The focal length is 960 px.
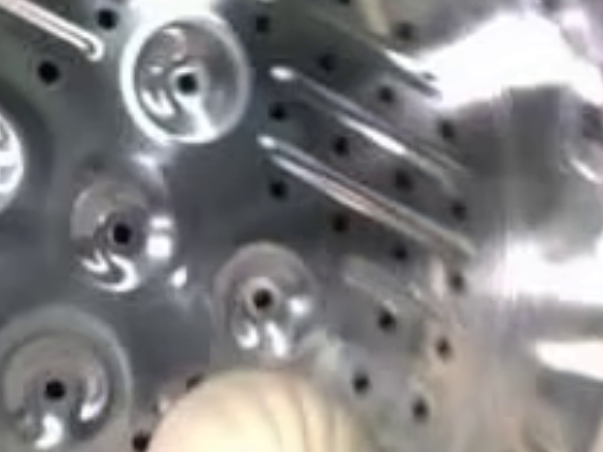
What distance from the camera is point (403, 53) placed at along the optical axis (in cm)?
33.2

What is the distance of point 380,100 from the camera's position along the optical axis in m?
0.331

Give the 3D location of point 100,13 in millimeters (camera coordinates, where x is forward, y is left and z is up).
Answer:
(313, 66, 69)

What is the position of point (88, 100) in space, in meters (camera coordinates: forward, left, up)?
(0.309, 0.070, 0.040)

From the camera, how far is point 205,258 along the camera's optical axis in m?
0.321

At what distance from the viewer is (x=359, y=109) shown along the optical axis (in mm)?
330

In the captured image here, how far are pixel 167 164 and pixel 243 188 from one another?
1.05 inches

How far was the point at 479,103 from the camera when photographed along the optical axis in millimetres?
333

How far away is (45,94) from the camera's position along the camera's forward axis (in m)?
0.302

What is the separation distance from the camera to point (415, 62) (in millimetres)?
333

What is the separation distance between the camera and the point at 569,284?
0.325 metres

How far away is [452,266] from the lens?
334mm

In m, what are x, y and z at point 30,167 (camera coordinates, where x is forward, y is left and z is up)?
(0.299, 0.086, 0.018)
